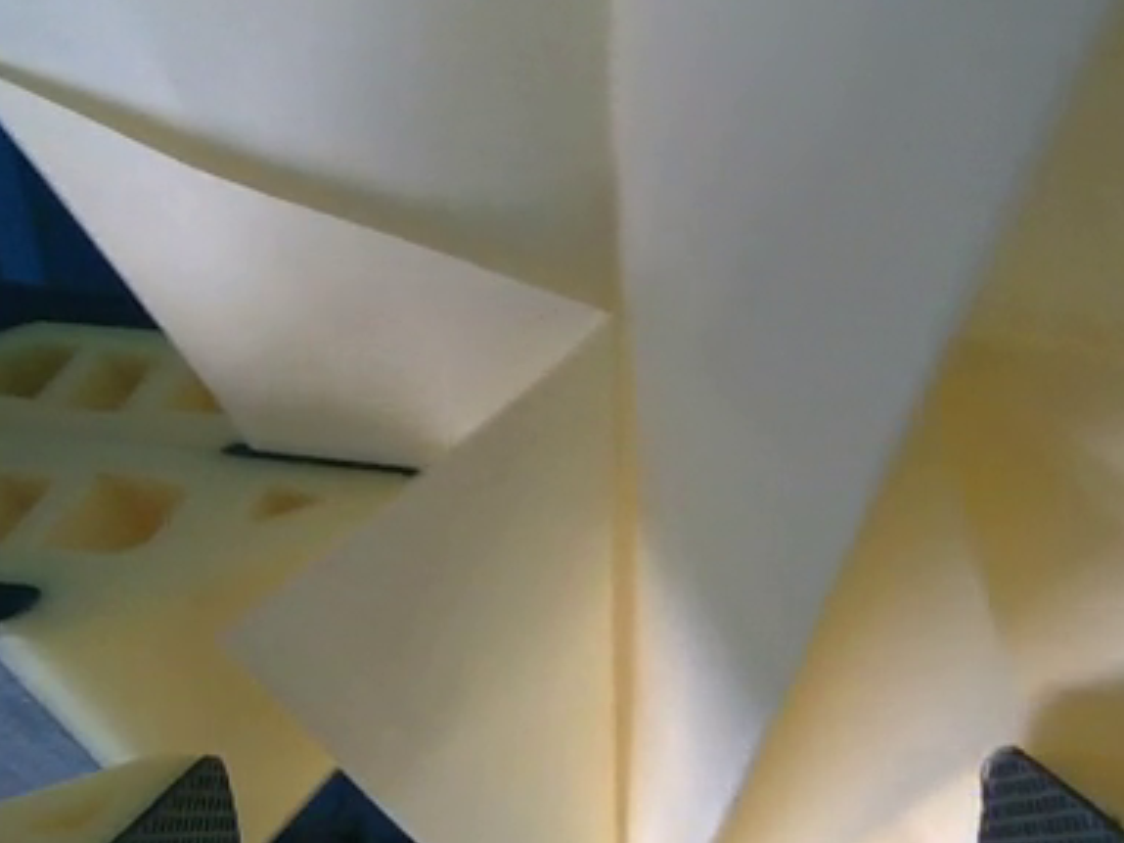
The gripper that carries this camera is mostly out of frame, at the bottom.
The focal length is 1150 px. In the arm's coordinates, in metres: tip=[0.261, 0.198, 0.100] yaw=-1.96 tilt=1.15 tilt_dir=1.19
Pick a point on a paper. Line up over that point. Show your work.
Paper: at (826, 110)
Going straight down, the gripper lands at: (696, 781)
Error right in the picture ≈ 0.007 m
Error up in the picture ≈ 0.058 m
Picture right, in the arm's axes = (cos(yaw), sin(yaw)) = (cos(-1.96), sin(-1.96)) = (-0.379, -0.925)
Picture up, in the arm's axes = (-sin(yaw), cos(yaw)) = (0.925, -0.379)
Move = error right · picture right + error up · picture up = 0.007 · (-0.379, -0.925) + 0.058 · (0.925, -0.379) = (0.051, -0.028) m
New position = tip + move = (0.261, 0.198) + (0.051, -0.028) = (0.312, 0.170) m
Distance to move = √(0.051² + (-0.028)²) = 0.058 m
Lined up to begin with (within 0.02 m)? 0.058 ≥ 0.02, so no
